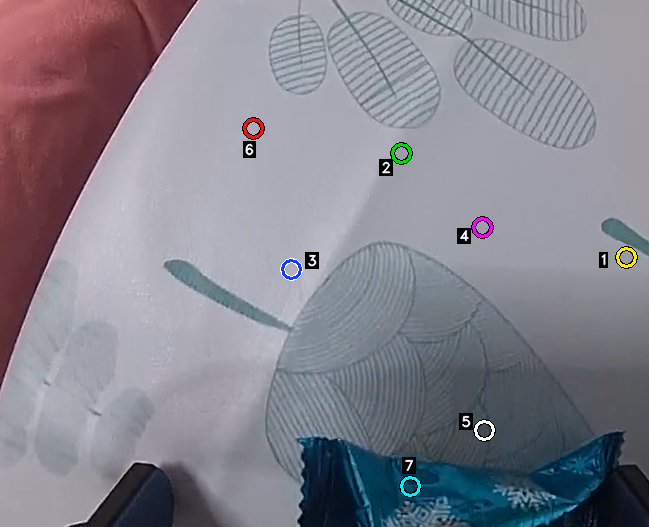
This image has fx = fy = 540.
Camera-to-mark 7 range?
roughly 9.4 cm

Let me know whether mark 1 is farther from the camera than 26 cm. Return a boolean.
false

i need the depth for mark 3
roughly 11.9 cm

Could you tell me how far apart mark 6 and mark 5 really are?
roughly 8.8 cm

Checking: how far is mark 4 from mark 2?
roughly 2.5 cm

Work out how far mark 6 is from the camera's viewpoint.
roughly 12.4 cm

